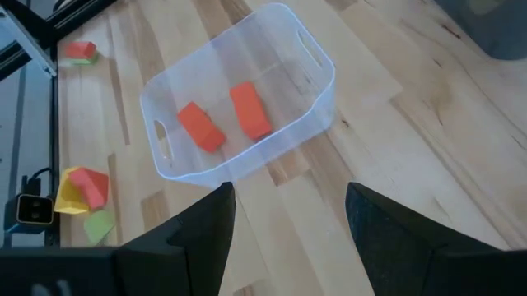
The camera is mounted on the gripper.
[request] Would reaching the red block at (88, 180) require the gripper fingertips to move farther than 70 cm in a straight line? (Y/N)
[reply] N
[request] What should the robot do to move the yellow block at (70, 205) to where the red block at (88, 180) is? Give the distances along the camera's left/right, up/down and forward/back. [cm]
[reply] Right 2.4 cm; up 3.4 cm; forward 0.3 cm
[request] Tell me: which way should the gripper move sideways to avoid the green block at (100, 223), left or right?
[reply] Right
